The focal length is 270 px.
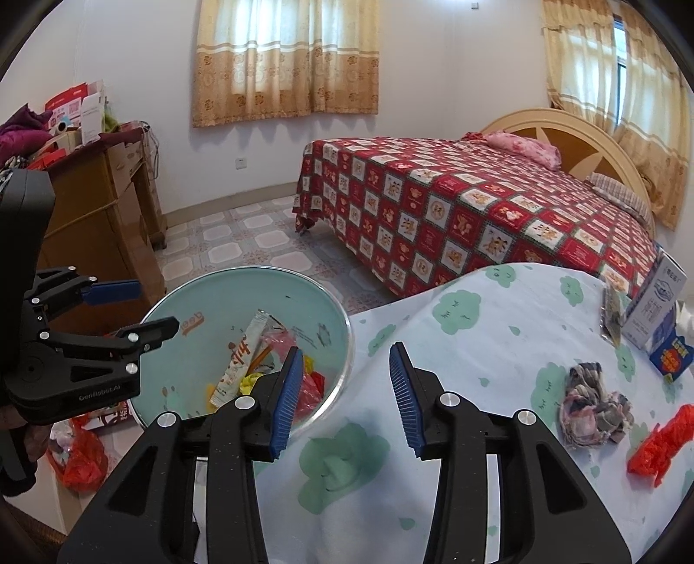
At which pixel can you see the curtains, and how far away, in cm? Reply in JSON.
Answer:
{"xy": [286, 61], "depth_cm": 140.7}

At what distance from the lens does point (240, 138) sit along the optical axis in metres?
1.664

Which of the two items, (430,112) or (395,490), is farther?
(430,112)

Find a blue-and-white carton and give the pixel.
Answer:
(655, 313)

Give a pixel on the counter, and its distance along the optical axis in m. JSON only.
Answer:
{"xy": [499, 330], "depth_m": 0.216}

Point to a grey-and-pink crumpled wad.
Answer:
[594, 408]

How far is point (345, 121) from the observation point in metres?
2.012

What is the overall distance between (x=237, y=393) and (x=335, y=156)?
1000mm

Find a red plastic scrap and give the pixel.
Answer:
(662, 438)

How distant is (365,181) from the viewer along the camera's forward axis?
3.025 feet

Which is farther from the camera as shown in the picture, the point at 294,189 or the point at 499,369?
the point at 294,189

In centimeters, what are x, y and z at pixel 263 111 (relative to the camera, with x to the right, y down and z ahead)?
(-57.0, -124.7, 157.4)

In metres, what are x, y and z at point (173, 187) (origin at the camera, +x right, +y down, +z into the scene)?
(-1.246, -0.712, 1.585)

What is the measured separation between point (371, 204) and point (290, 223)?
36.27 inches

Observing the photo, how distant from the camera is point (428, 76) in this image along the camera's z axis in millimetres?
2032

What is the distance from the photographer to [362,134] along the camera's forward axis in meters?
2.167

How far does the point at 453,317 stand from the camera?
0.744 feet

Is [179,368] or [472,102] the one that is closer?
[179,368]

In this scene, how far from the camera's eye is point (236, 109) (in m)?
1.472

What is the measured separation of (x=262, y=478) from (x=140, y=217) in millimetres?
1161

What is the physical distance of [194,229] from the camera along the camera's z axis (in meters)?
1.684

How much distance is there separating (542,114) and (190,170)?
2.954 meters

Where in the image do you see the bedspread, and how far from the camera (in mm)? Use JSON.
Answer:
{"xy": [469, 217], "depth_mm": 596}
